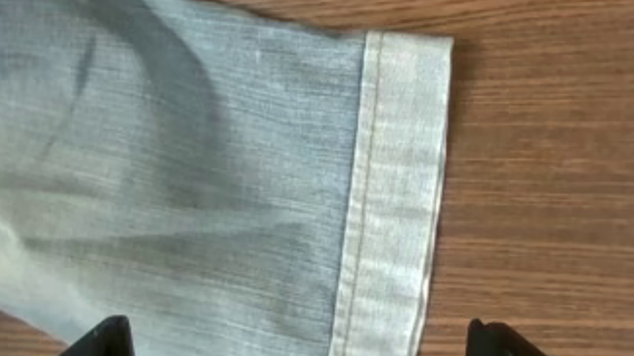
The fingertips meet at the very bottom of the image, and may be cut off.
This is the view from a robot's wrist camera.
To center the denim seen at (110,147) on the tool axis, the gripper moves 0.098 m left and 0.067 m down.
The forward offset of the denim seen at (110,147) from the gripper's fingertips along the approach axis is 0.196 m.
